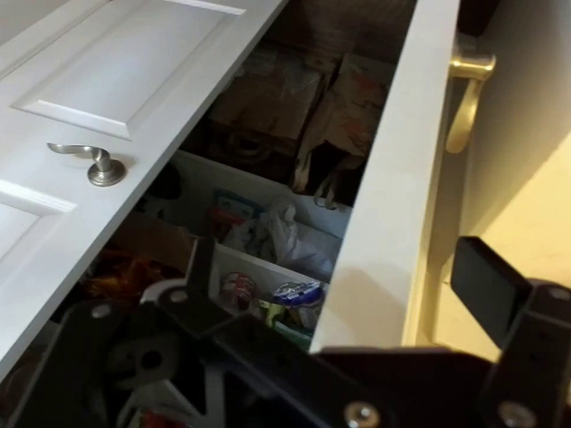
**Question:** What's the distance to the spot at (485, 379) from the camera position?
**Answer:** 9.1 cm.

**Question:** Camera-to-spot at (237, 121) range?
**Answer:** 144.3 cm.

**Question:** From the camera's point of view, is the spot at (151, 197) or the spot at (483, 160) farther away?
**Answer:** The spot at (151, 197).

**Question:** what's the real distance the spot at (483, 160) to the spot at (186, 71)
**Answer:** 66.9 cm.

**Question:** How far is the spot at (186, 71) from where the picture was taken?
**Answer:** 101.4 cm.

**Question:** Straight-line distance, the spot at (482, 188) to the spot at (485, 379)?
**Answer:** 74.1 cm.

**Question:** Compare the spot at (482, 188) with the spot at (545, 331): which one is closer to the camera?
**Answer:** The spot at (545, 331).

